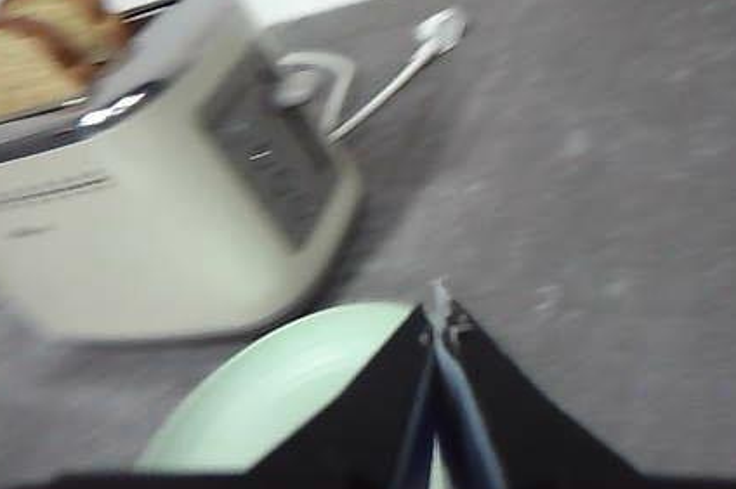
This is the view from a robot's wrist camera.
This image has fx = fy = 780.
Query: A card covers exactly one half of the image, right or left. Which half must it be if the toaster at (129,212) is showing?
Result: right
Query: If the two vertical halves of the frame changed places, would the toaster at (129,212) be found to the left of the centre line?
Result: no
